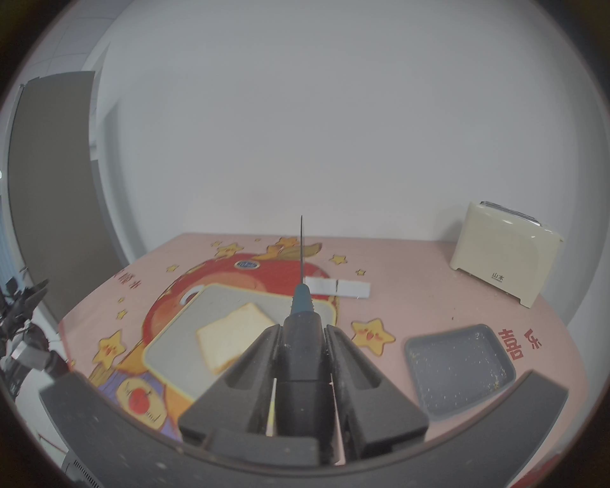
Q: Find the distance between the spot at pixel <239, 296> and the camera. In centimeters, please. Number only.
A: 27.9
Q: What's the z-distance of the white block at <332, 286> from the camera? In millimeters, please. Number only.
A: 271
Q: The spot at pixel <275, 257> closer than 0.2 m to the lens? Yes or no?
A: No
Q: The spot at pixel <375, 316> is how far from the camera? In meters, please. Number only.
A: 0.227
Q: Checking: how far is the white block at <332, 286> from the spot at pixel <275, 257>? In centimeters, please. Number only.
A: 18.2
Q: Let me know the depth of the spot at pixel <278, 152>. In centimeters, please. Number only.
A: 42.1
